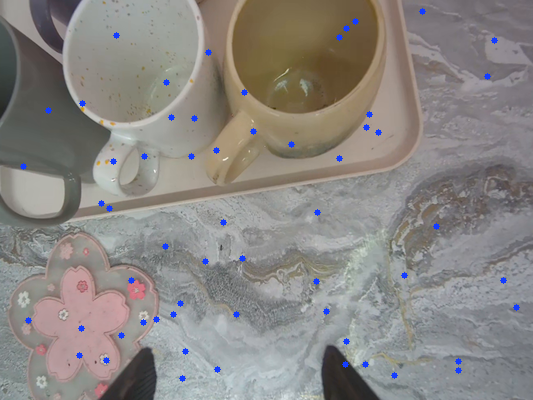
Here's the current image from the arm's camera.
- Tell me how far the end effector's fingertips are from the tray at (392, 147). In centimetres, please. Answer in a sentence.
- The distance from the fingertips to the tray at (392, 147) is 20.3 centimeters.
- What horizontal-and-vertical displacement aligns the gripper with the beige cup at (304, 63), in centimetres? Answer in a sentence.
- To face the beige cup at (304, 63) head-on, the hand should translate 5.8 centimeters to the right and 8.5 centimeters up.
